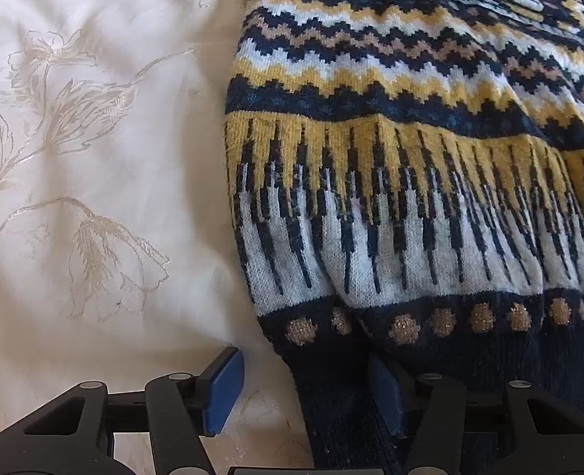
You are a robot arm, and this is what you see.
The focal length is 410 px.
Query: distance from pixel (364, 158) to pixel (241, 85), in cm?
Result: ~6.9 cm
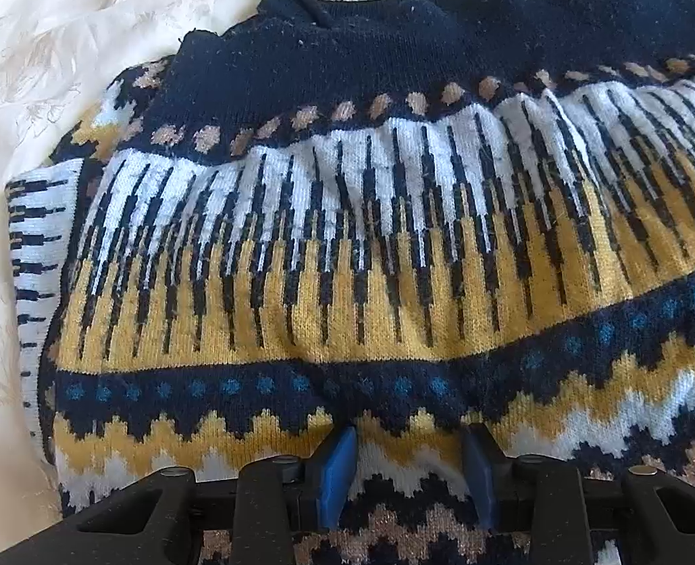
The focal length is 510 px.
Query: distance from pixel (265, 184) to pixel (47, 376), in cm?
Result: ~11.4 cm
